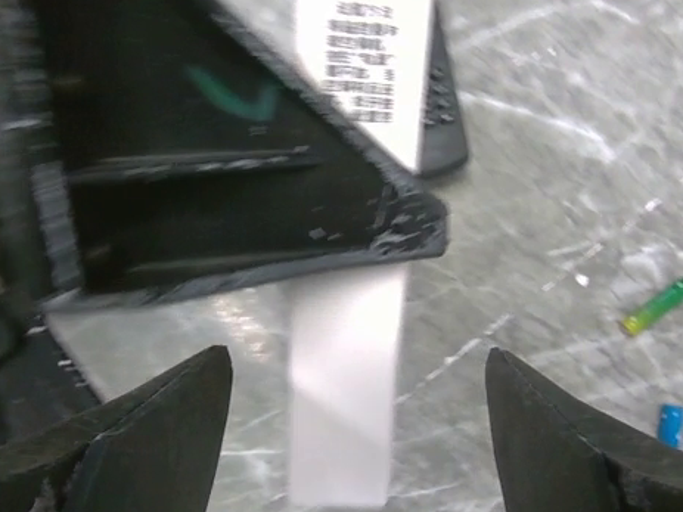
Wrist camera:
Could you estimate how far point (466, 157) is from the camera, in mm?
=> 300
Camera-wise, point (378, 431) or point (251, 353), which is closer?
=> point (378, 431)
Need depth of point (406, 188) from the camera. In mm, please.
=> 128
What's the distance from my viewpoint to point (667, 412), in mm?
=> 295
